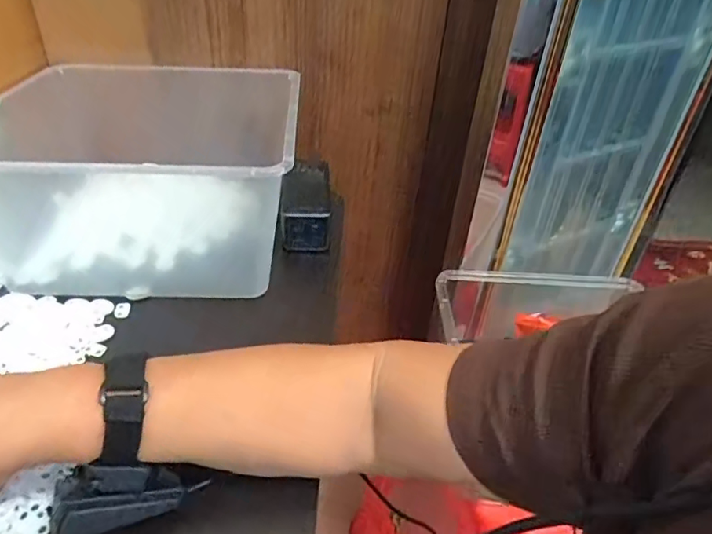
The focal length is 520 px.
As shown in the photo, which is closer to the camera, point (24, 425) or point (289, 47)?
point (24, 425)

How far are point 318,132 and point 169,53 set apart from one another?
0.21 metres

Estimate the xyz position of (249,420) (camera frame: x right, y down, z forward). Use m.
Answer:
(-0.065, 0.094, 0.312)

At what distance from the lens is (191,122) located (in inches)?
24.38

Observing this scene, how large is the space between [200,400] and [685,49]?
88.2 cm

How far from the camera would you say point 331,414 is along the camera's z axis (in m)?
0.33

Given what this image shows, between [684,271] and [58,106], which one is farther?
[684,271]

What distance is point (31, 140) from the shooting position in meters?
0.54

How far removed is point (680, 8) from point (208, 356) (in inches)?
32.16

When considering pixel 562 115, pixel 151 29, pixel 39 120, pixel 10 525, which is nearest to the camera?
pixel 10 525

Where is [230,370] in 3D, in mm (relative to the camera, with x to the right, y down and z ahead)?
(-81, 66, 328)

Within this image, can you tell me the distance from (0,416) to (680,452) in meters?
0.32

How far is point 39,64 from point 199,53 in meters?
0.36

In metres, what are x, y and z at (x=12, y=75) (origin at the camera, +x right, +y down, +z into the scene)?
(-0.541, -0.301, 0.785)

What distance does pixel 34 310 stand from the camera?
456 millimetres

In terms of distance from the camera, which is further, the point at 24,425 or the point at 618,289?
the point at 618,289

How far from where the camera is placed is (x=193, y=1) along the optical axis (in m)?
0.58

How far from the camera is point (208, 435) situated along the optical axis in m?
0.30

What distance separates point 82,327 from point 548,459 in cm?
38.7

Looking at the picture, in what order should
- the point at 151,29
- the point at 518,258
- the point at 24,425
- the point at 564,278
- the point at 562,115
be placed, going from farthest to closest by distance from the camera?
1. the point at 518,258
2. the point at 564,278
3. the point at 562,115
4. the point at 151,29
5. the point at 24,425

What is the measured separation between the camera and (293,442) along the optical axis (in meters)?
0.32

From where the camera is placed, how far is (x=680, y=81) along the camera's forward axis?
0.84m

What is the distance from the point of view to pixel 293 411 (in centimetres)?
32.1
